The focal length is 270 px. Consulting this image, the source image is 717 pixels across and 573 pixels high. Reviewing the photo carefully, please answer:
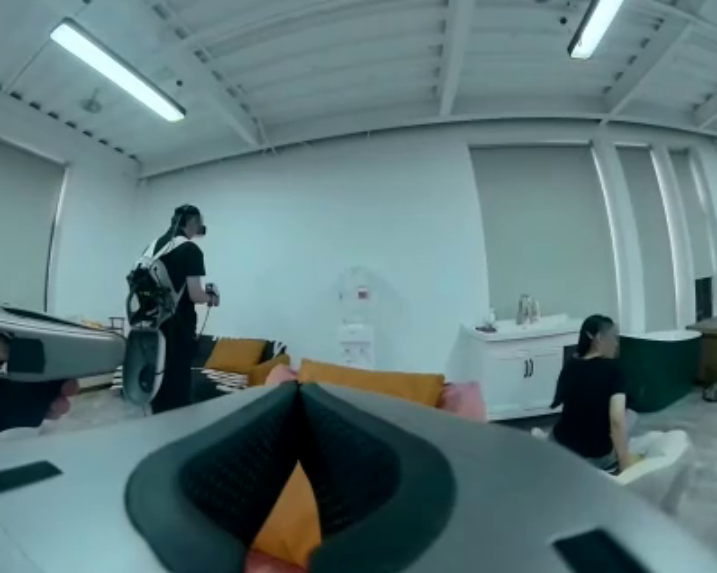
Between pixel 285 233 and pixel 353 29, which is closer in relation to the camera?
pixel 353 29

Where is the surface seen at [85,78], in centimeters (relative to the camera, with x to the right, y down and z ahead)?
(-239.3, -184.4, 123.7)

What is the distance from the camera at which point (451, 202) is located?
2.67m

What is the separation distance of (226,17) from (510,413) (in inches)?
144.63

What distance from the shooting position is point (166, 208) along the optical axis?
9.739ft

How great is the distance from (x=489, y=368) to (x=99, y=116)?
4.50 m

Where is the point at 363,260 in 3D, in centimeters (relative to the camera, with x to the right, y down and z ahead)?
(4.9, -25.5, 273.5)

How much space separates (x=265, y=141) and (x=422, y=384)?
292.9cm

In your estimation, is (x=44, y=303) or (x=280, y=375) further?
(x=44, y=303)

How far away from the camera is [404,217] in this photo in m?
2.71

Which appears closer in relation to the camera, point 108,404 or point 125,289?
point 108,404

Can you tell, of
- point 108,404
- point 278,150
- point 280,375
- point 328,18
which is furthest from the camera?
point 278,150

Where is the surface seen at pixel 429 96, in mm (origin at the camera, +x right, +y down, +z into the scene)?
(818, -1897, 2441)

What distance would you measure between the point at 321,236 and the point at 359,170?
823 mm

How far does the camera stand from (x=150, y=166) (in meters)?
2.84

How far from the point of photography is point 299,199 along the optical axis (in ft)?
9.20

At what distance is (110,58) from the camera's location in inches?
35.92

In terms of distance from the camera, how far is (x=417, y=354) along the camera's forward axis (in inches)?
105.26

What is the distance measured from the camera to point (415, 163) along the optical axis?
2.71 m

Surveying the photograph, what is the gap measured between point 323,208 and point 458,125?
1746 mm

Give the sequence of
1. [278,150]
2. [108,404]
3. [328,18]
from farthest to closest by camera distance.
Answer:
[278,150] > [108,404] > [328,18]

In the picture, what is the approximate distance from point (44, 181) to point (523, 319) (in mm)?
5346

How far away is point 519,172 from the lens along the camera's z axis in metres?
2.69
